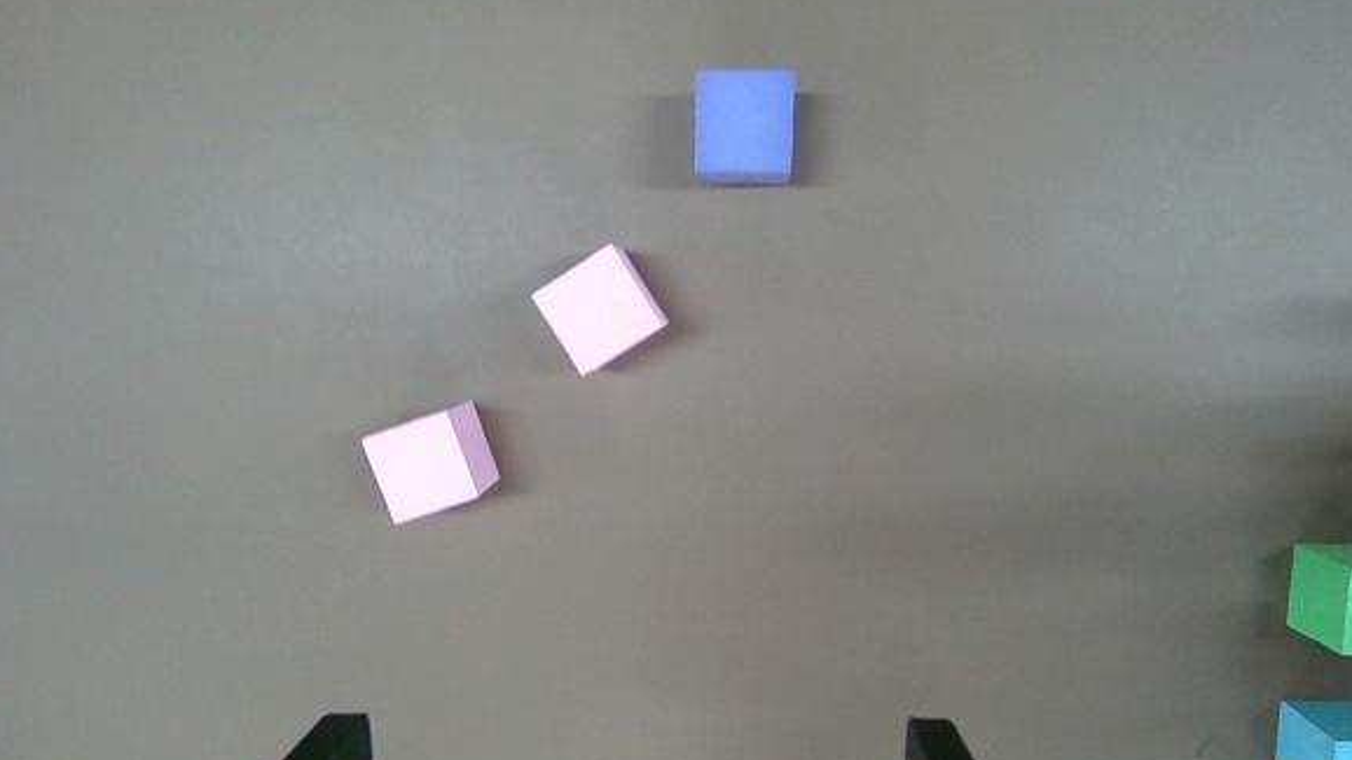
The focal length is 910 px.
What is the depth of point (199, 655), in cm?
68.1
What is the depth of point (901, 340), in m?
0.623
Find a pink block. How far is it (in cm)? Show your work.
Location: (602, 312)
Endpoints: (573, 266), (626, 351)
Apparent size = sqrt((626 - 573)^2 + (351 - 266)^2) = 100 px
True size ≈ 6.2 cm
Depth = focal length * true size / apparent size = 910 * 6.2 / 100 = 56.4 cm
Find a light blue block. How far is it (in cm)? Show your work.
Location: (742, 104)
Endpoints: (746, 71), (746, 183)
Apparent size = 183 - 71 = 112 px
True size ≈ 6.6 cm
Depth = focal length * true size / apparent size = 910 * 6.6 / 112 = 53.6 cm
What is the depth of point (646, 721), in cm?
67.2
